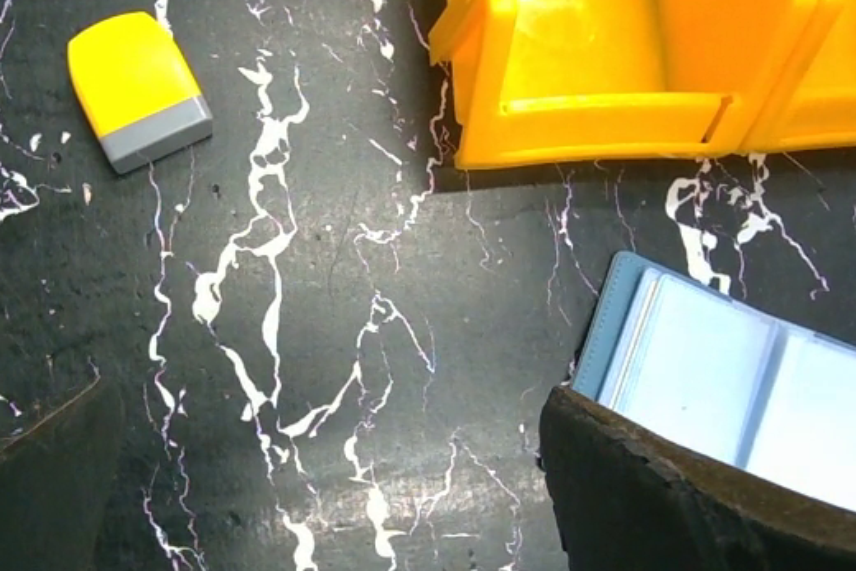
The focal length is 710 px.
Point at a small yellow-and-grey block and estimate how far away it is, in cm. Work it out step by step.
Pixel: (132, 78)
Edges: (102, 21), (168, 154)
Size in pixels = √((168 − 102)² + (154 − 21)²) = 148 px
True size ≈ 5.4 cm
Depth = focal length × true size / size in pixels = 710 × 5.4 / 148 = 25.9 cm
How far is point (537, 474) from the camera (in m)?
0.305
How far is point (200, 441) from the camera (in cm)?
28.6
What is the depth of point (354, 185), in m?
0.301
